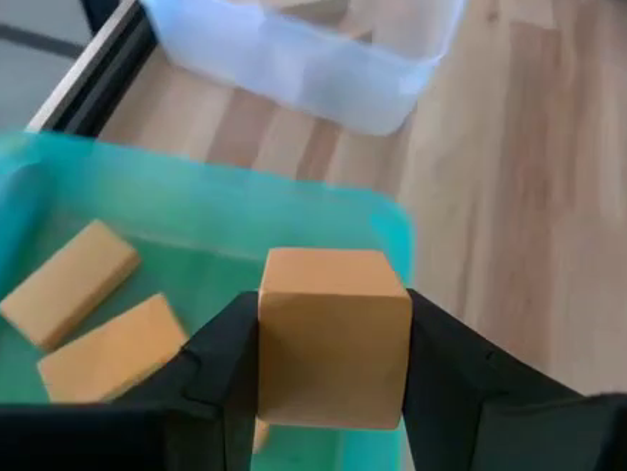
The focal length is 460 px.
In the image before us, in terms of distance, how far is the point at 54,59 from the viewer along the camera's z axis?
1.414 meters

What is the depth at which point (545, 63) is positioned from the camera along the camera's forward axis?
13.61 inches

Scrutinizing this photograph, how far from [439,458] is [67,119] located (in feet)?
0.899

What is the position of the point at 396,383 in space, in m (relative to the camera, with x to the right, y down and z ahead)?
(0.016, 0.029, 0.091)

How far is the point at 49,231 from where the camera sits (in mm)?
233

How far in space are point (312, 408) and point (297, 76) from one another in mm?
225

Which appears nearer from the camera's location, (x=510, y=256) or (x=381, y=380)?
(x=381, y=380)

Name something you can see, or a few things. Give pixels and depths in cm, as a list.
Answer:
- orange cube [334,337]: 8.9 cm
- teal bin [10,189]: 20.2 cm

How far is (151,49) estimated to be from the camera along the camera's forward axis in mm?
311

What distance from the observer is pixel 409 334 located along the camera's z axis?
89mm

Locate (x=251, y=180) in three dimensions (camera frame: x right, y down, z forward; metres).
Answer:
(-0.027, -0.023, 0.195)

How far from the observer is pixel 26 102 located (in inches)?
52.12

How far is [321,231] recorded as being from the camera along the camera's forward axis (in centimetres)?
22.4

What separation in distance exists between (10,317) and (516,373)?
21.3cm

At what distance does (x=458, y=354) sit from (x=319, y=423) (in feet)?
0.111

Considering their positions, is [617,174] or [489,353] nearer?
[489,353]

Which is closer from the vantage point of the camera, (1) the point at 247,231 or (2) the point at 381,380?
(2) the point at 381,380

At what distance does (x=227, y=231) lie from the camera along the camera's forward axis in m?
0.236
